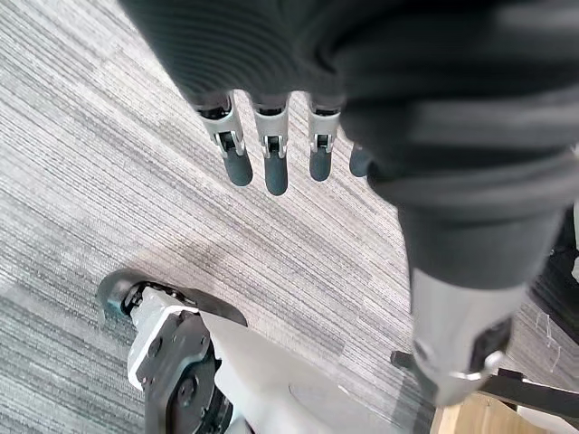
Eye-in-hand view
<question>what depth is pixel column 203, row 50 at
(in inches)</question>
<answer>Looking through the camera, pixel column 203, row 50 is about 2.7 in away.</answer>
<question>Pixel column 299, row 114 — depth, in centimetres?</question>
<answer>Pixel column 299, row 114 has a depth from the camera of 50.8 cm.</answer>
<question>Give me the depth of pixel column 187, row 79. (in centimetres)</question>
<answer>Pixel column 187, row 79 has a depth from the camera of 8.0 cm.</answer>
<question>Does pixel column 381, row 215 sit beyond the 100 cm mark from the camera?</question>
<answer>No</answer>
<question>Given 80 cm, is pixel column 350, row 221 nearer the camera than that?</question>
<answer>Yes</answer>
